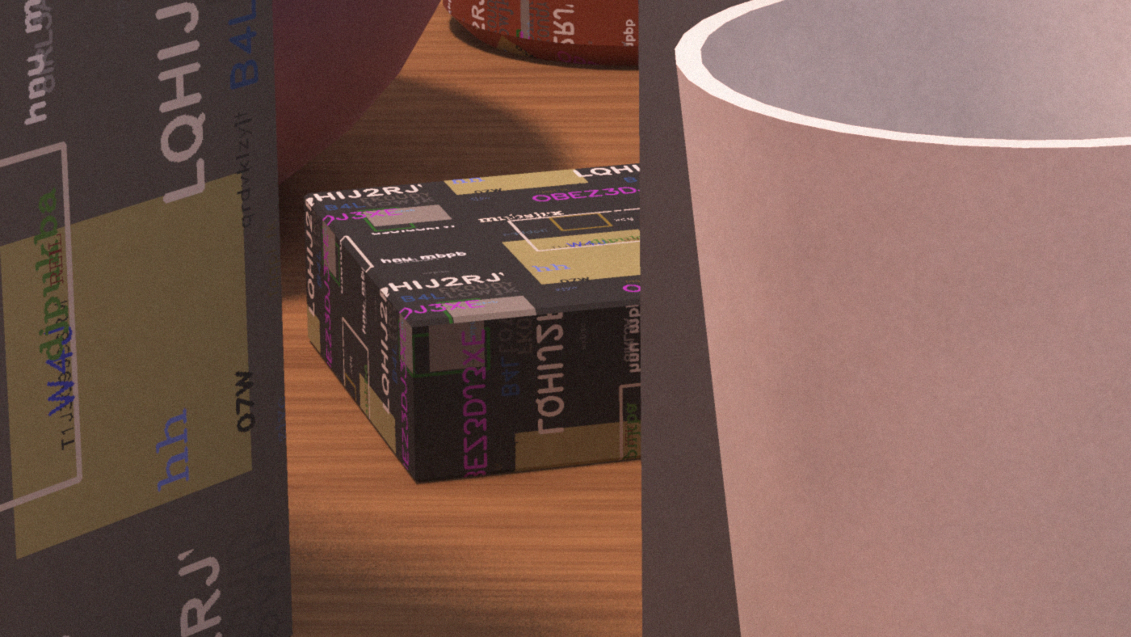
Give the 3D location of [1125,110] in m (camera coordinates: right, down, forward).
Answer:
(0.070, -0.026, 0.556)

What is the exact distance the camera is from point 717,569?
0.607m

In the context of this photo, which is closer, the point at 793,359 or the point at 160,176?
the point at 793,359

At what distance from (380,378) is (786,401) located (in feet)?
0.751

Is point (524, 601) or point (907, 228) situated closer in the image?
point (907, 228)

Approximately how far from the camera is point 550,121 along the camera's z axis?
3.020 feet

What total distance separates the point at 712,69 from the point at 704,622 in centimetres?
10.6

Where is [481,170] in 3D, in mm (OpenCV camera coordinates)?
(-17, -29, 886)

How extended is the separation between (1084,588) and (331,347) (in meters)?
0.281

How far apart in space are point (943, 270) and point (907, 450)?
2.3 cm

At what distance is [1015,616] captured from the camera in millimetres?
506

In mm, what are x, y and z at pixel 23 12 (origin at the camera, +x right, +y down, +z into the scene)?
(-72, -40, 586)

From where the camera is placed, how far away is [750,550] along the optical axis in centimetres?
52.7

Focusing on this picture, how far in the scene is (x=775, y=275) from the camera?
504 millimetres

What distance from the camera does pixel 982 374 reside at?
19.45 inches

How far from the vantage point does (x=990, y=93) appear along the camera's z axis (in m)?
0.559

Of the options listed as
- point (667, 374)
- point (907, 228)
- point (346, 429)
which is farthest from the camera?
point (346, 429)

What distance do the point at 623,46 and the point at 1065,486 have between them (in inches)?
18.30

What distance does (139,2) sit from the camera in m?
0.602

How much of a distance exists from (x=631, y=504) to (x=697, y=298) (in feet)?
0.374

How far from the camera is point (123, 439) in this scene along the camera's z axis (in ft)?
2.023

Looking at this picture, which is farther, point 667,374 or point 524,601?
point 524,601

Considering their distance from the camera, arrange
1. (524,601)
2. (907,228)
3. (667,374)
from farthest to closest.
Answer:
(524,601) > (667,374) > (907,228)
